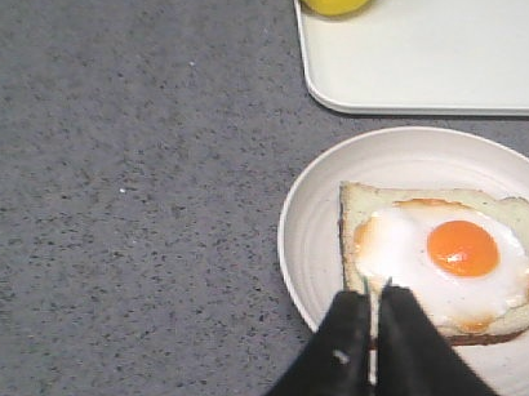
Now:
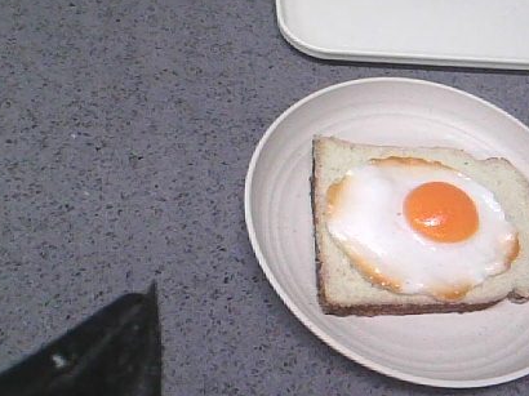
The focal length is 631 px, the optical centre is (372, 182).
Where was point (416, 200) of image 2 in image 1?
[438, 238]
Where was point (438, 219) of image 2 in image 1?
[459, 255]
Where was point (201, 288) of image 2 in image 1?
[239, 326]
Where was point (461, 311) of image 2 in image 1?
[485, 343]
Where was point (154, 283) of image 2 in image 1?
[195, 322]
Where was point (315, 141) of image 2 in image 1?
[342, 187]
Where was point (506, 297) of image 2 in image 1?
[528, 328]
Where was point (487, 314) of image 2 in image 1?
[510, 345]
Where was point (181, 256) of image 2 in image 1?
[220, 296]
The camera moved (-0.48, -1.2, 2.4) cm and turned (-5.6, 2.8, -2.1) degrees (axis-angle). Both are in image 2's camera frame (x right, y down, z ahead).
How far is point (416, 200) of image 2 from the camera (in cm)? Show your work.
Same point in image 1: (438, 238)
Lens distortion: small
Without the rotation = (438, 238) rotated by (5.6, -2.8, 2.1) degrees = (406, 178)
Disparity in y = 178 - 200 = -22 px
Pixels from centre = 178 - 182 = -4 px
Depth = (focal length * move down - pixels from centre * move ahead) / disparity = (631 * (-1.2) - (-4) * 2.4) / (-22) = (-757.2 - (-9.6)) / (-22) = -747.6 / (-22) = 34.0 cm
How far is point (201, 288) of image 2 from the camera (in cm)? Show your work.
Same point in image 1: (239, 326)
Lens distortion: small
Without the rotation = (239, 326) rotated by (5.6, -2.8, 2.1) degrees = (205, 258)
Disparity in y = 258 - 288 = -30 px
Pixels from centre = 258 - 182 = 76 px
Depth = (focal length * move down - pixels from centre * move ahead) / disparity = (631 * (-1.2) - 76 * 2.4) / (-30) = (-757.2 - 182.4) / (-30) = -939.6 / (-30) = 31.3 cm
